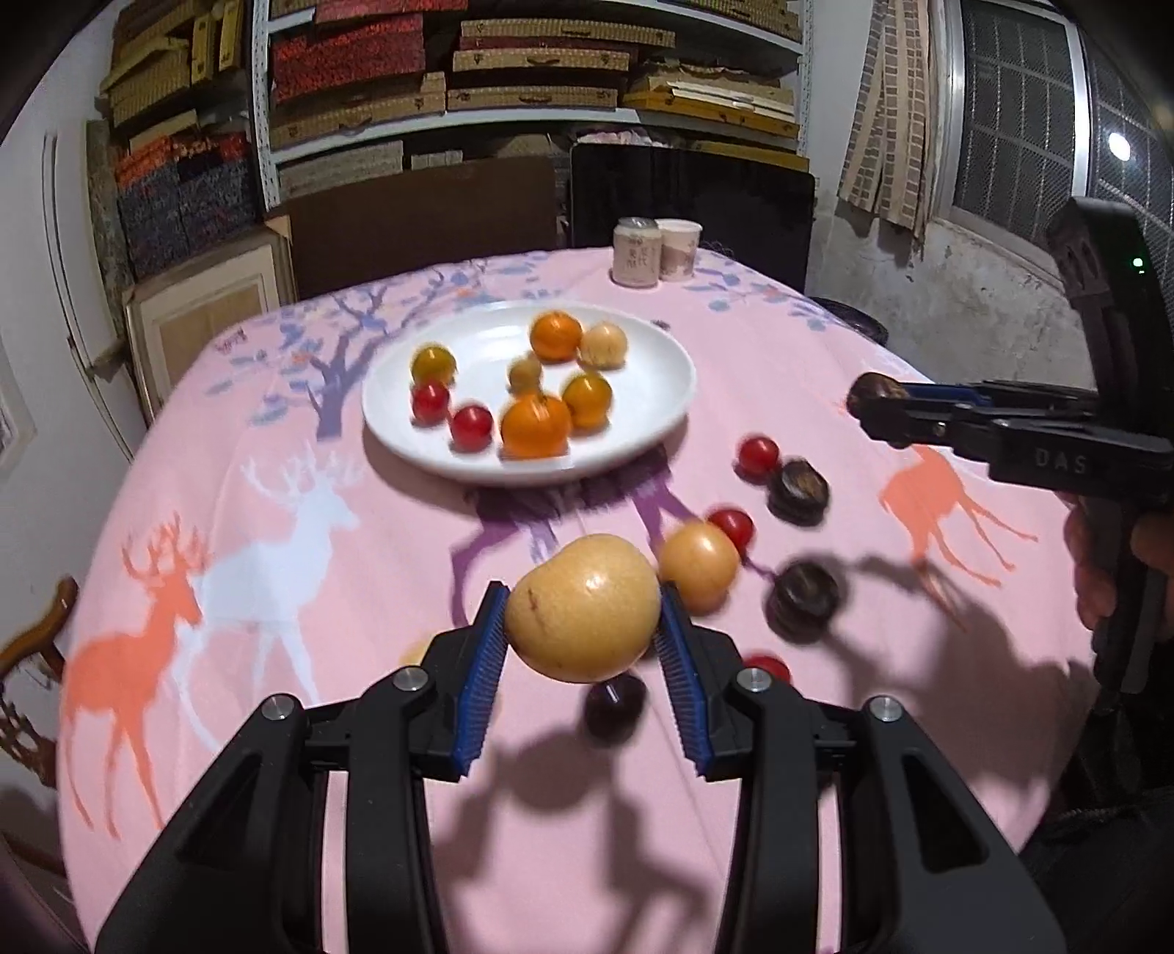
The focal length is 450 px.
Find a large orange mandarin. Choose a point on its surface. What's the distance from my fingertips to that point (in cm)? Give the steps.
Where the fingertips would meet: pixel (579, 601), depth ≈ 13.1 cm
Large orange mandarin: pixel (536, 425), depth ≈ 27.2 cm
Ahead = object depth - fingertip depth = 27.2 - 13.1 = 14.1 cm
Right of the fingertips ≈ -2.7 cm
Down from the fingertips ≈ -7.0 cm
Total distance = sqrt(ahead^2 + right^2 + down^2) = sqrt(14.1^2 + (-2.7)^2 + (-7.0)^2) = 16.0 cm
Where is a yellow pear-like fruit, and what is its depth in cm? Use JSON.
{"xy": [585, 614], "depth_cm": 9.7}
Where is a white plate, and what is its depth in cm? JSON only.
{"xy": [654, 385], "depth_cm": 35.8}
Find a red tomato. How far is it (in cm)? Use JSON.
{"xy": [731, 521], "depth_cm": 23.9}
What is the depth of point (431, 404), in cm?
30.8
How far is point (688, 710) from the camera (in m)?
0.07
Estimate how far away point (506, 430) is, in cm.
27.5
